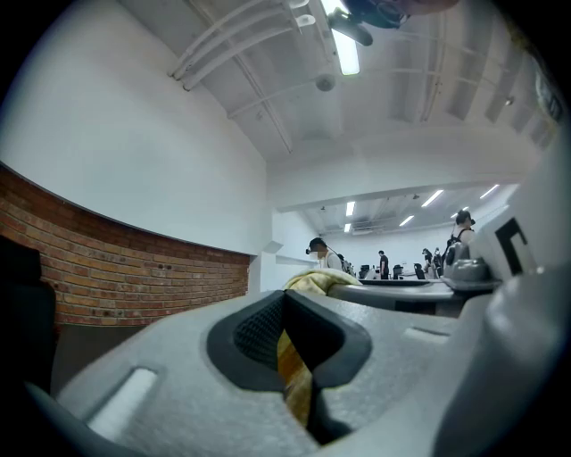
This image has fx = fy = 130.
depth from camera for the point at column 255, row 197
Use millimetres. Looks like 1935 millimetres.
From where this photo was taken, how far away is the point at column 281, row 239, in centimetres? About 211.2 centimetres.
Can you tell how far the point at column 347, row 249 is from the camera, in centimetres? About 576.2 centimetres from the camera.
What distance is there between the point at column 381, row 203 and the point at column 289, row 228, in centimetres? It comes to 347.6 centimetres.
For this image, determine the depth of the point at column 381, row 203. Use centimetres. It's roughly 403.6 centimetres from the lens.
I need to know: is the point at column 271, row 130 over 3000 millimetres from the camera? no
